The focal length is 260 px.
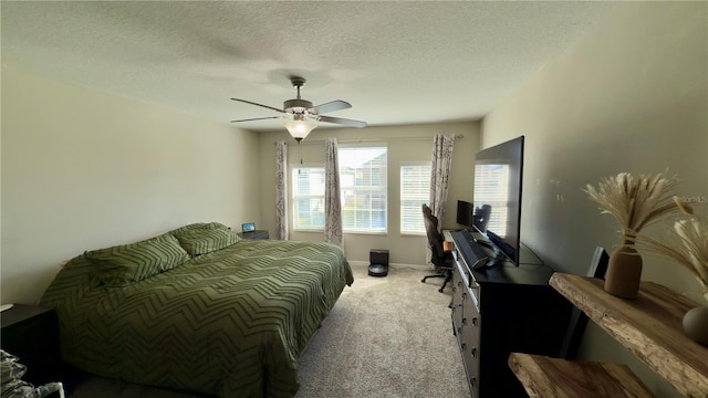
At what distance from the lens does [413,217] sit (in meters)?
4.39

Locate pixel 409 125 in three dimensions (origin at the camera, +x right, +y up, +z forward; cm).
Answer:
(89, 117, 421)

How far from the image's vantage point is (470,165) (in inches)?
161

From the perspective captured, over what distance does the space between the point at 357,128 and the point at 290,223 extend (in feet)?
6.89

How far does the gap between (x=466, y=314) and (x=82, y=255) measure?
3.14 meters

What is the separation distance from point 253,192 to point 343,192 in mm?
1647

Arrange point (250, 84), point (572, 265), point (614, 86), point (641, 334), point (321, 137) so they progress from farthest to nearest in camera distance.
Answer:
point (321, 137), point (250, 84), point (572, 265), point (614, 86), point (641, 334)

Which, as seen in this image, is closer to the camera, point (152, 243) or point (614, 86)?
point (614, 86)

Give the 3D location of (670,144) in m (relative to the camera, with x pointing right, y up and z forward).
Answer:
(1.18, 0.20, 0.98)

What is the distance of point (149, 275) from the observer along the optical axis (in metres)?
2.28

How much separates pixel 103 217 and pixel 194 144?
139 centimetres

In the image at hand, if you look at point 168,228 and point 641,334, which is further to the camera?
point 168,228

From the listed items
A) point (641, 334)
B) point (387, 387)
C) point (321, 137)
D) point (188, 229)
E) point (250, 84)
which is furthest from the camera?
point (321, 137)

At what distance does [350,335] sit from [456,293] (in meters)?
1.08

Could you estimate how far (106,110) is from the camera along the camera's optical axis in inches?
99.9

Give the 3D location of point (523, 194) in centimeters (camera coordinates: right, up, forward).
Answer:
(149, 4, 231)

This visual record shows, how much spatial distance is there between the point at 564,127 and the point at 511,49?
618 millimetres

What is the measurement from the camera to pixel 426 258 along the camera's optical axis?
4289mm

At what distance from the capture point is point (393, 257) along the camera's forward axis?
4473 millimetres

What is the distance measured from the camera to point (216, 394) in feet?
5.28

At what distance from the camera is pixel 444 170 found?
4051mm

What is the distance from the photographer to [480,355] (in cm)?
153

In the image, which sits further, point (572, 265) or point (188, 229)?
point (188, 229)
